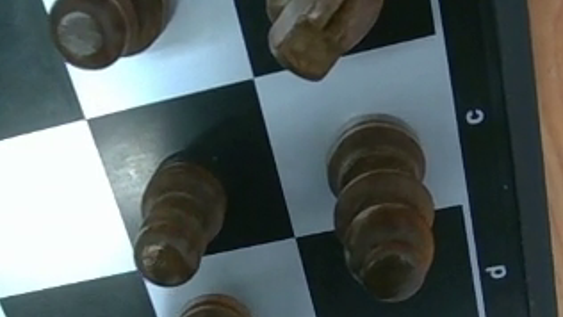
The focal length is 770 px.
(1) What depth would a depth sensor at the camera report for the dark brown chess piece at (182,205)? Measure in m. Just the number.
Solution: 0.131
